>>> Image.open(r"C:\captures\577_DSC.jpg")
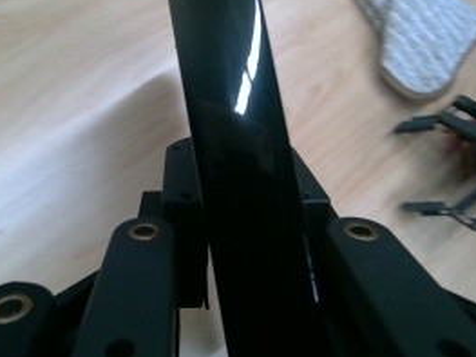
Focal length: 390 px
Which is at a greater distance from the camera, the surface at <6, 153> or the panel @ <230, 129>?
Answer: the surface at <6, 153>
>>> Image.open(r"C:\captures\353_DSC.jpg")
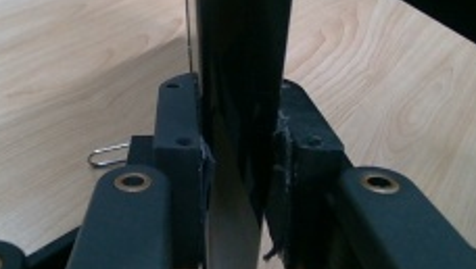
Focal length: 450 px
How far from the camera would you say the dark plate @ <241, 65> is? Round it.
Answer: 8 centimeters
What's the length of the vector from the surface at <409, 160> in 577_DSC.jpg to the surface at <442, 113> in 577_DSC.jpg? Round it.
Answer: 6 centimeters
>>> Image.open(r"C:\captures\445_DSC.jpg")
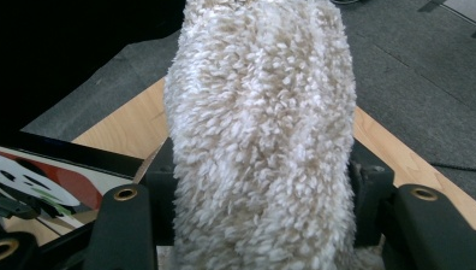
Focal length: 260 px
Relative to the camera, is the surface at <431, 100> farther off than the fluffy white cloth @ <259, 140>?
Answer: yes
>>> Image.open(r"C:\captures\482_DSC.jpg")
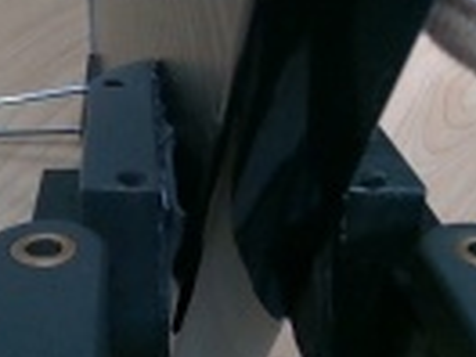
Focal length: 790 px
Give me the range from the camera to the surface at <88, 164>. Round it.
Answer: 8 centimeters
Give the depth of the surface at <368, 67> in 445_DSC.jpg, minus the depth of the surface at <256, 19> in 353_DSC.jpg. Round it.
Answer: 113 centimeters
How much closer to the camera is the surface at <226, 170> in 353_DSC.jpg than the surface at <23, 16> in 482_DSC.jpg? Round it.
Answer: 24 centimeters
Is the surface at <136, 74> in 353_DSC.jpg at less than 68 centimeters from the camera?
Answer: yes
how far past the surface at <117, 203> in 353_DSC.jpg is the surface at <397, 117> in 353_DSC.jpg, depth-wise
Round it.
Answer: 38 centimeters
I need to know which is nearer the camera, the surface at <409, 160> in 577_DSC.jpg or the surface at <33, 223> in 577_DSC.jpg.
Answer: the surface at <33, 223> in 577_DSC.jpg
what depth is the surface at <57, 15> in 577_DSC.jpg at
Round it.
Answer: 35 centimeters
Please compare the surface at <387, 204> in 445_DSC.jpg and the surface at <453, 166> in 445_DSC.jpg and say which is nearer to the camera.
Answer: the surface at <387, 204> in 445_DSC.jpg
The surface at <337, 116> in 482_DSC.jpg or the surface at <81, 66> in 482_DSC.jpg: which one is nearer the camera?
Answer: the surface at <337, 116> in 482_DSC.jpg
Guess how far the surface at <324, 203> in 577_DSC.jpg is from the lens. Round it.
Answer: 9 centimeters
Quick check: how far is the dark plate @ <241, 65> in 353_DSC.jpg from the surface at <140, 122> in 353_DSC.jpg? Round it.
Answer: 26 centimeters
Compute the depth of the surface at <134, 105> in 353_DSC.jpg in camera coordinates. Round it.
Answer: 34 centimeters
